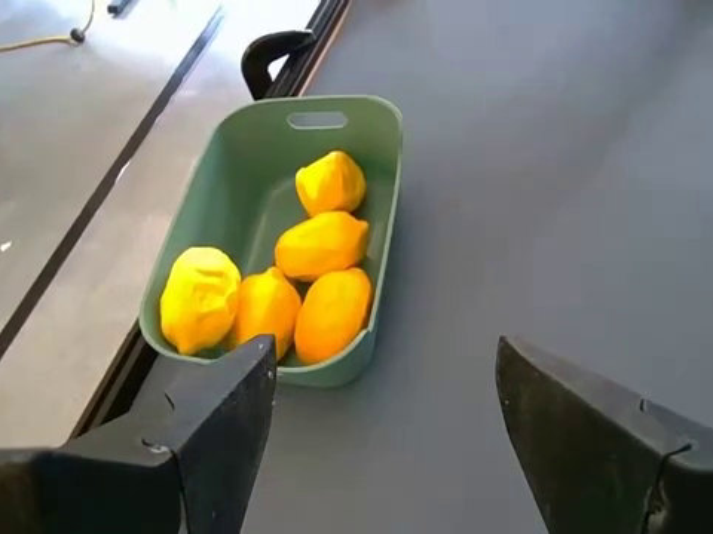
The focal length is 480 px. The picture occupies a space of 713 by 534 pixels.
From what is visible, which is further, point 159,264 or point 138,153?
point 138,153

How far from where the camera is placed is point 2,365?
147.1 centimetres

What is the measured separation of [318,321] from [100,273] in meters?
1.505

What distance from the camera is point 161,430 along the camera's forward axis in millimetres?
62

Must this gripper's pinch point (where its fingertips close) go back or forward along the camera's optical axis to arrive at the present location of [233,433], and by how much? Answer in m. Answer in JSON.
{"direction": "back", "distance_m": 0.035}

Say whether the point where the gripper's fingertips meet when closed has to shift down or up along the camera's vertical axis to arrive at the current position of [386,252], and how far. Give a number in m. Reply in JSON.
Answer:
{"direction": "up", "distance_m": 0.029}

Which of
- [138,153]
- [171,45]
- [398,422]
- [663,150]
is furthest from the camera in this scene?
[171,45]

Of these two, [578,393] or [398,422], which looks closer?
[578,393]

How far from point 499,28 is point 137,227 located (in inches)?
57.59

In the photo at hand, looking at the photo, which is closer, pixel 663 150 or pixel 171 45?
pixel 663 150

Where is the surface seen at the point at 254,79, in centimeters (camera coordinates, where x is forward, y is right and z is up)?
(49.0, -10.4, 19.2)

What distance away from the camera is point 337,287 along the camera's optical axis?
308 millimetres

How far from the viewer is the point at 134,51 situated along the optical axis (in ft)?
7.209

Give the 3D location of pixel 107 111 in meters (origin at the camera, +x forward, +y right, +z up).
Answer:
(2.003, -1.051, 0.655)

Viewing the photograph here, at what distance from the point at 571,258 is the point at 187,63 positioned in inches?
82.87

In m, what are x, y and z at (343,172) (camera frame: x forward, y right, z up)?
(0.354, -0.010, 0.069)

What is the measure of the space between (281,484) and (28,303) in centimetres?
165.0

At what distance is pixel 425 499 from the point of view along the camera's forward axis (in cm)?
27.9

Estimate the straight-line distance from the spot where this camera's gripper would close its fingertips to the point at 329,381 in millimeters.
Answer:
199

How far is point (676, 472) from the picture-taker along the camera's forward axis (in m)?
0.055

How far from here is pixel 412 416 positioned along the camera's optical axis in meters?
0.304

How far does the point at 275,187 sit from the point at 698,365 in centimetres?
32.5

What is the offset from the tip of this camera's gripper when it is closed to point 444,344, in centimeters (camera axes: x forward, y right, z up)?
(21.3, 5.1, -3.2)

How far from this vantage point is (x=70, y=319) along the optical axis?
1.497 meters

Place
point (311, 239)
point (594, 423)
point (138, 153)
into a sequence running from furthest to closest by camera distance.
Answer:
1. point (138, 153)
2. point (311, 239)
3. point (594, 423)

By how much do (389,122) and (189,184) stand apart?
0.149 metres

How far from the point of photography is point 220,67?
197.4 cm
